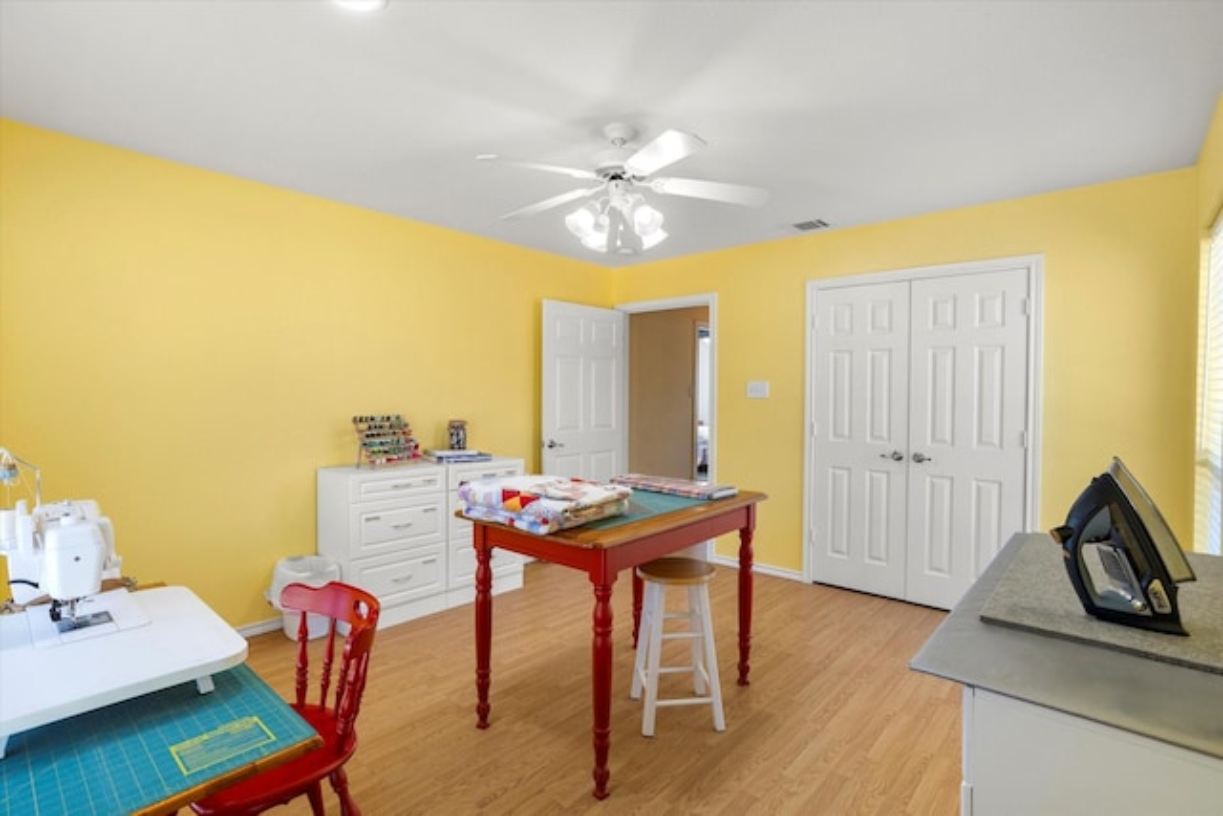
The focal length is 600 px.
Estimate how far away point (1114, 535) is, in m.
1.205
